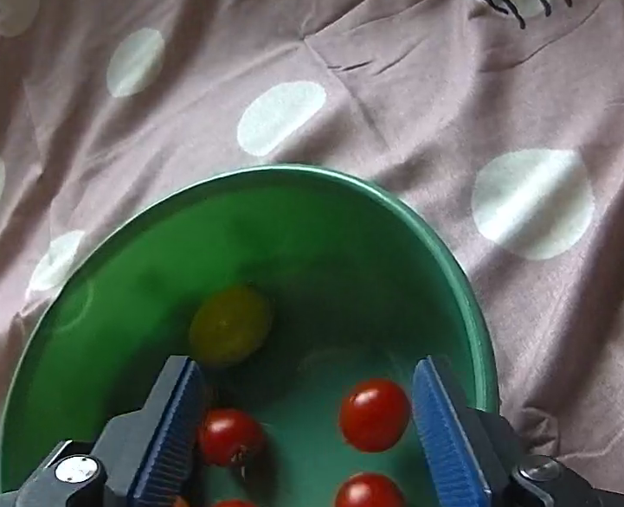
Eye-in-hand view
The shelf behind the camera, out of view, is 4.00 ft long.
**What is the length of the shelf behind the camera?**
4.00 ft

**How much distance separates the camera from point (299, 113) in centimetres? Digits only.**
34.2

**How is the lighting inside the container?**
Dim and shadowy in places

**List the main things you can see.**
Bowl, tomatoes, yellowish-green round item, spotted cloth, gripper fingers

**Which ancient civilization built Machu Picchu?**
The Inca

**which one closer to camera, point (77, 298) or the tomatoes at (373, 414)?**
tomatoes at (373, 414)

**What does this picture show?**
A gripper with blue-padded fingers reaches into a green bowl holding small red tomatoes and a yellowish-green round item, on a pinkish cloth with pale spots.

